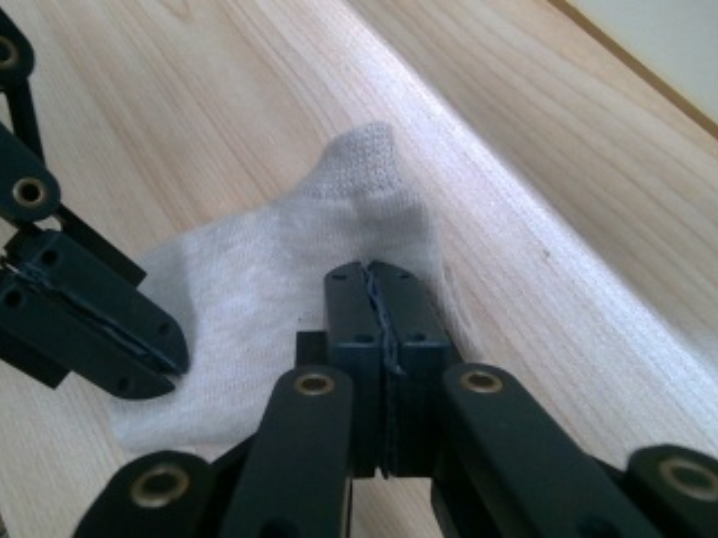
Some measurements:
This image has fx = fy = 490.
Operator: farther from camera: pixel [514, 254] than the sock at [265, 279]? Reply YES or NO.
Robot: YES
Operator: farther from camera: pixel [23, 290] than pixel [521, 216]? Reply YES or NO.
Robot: NO
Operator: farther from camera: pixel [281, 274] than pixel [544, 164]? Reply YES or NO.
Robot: NO
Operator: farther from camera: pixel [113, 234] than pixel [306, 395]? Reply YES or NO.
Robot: YES
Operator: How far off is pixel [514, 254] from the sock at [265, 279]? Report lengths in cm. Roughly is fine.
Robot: 7 cm
